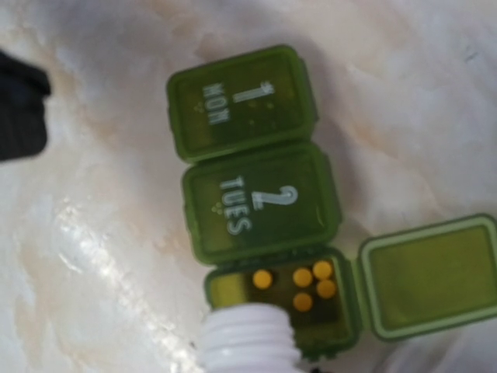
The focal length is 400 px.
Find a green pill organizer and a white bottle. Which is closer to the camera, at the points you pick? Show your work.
Green pill organizer: at (247, 101), depth ≈ 11.0 cm
White bottle: at (245, 338), depth ≈ 8.5 cm
Depths: 8.5 < 11.0
Answer: white bottle
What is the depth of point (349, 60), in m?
0.131
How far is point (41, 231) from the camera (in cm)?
14.3
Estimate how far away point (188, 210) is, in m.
0.109
